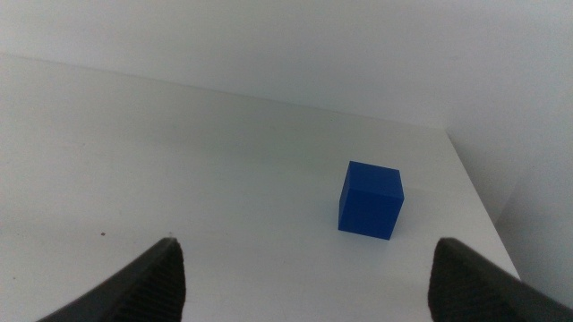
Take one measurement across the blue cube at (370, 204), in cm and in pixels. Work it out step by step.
Real span ≈ 6.7 cm
Edges: (364, 234), (379, 166)
Span in pixels = √((379 − 364)² + (234 − 166)²) = 70 px
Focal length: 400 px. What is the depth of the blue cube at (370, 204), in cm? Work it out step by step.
Depth = focal length × real span ÷ span in pixels = 400 × 6.7 ÷ 70 = 38.3 cm
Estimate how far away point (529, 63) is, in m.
0.560
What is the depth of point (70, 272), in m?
0.300
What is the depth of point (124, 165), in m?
0.427
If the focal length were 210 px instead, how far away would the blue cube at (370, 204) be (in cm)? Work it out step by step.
Depth = focal length × real span ÷ span in pixels = 210 × 6.7 ÷ 70 = 20.1 cm
